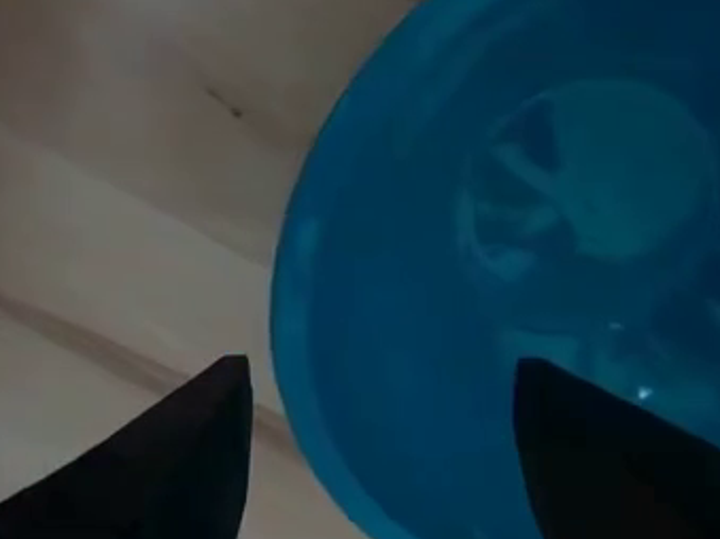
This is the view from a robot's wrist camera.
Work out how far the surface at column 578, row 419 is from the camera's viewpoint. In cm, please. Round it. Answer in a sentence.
The surface at column 578, row 419 is at a depth of 8 cm.
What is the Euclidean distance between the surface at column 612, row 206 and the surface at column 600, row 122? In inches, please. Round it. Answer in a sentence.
The actual distance between the surface at column 612, row 206 and the surface at column 600, row 122 is close to 1 in.
